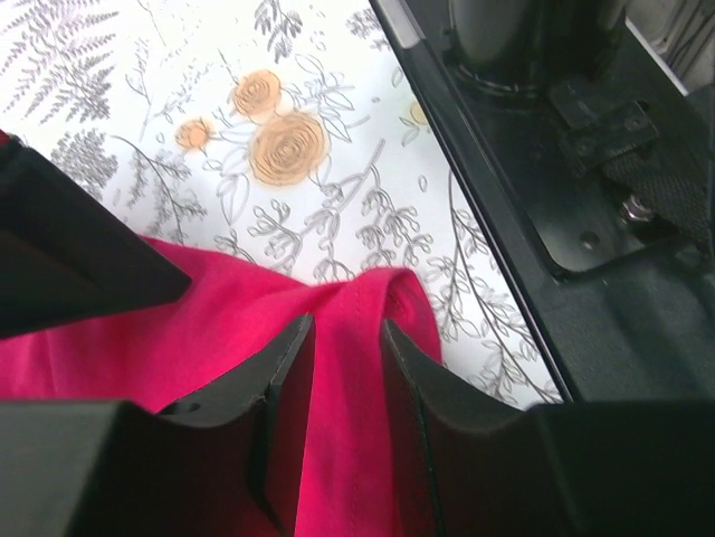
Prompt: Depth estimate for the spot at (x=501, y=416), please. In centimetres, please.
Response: 6.5

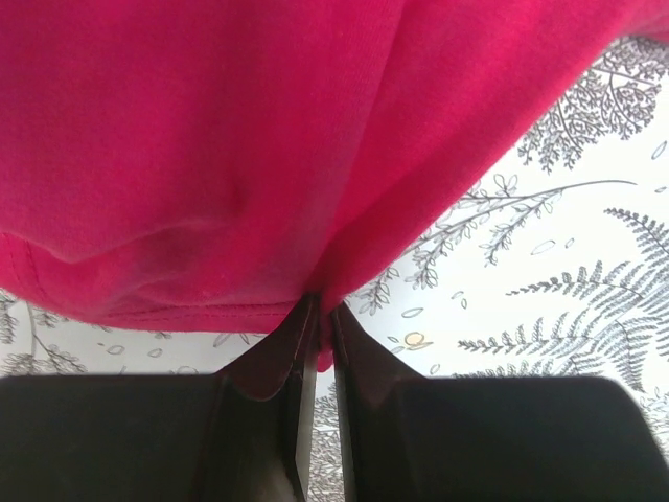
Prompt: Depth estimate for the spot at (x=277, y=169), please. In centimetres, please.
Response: 11.9

